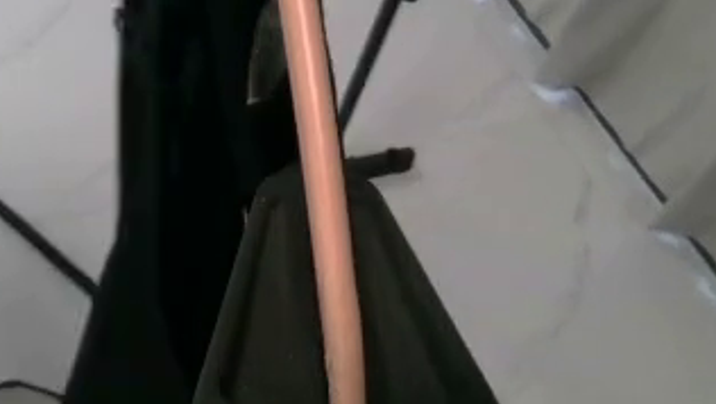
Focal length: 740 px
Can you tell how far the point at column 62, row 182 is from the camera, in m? About 1.20 m.
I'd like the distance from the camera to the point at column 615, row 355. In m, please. About 1.35 m.
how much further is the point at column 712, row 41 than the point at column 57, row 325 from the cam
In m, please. About 0.36 m.
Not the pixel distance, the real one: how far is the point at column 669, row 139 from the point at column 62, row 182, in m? About 1.17 m.
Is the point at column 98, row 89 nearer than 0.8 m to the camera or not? No.
